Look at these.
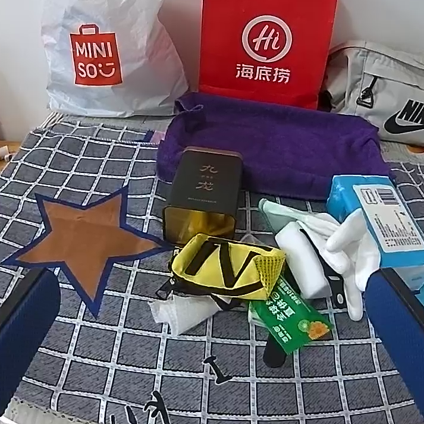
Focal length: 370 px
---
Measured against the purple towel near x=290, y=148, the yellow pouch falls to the left in the image.
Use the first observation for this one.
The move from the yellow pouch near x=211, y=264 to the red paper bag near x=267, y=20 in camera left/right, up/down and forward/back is 9.3 cm to the right, 34.4 cm up and 22.1 cm forward.
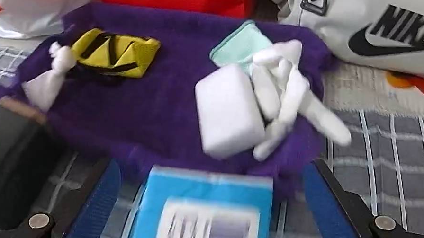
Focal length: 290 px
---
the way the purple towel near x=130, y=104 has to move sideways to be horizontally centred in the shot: right.
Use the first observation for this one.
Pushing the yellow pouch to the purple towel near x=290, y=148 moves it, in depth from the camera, farther
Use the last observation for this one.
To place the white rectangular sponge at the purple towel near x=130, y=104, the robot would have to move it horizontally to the left in the image.
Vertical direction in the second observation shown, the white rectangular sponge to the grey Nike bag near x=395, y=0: up.
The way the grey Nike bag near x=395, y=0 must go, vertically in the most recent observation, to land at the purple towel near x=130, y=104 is down.
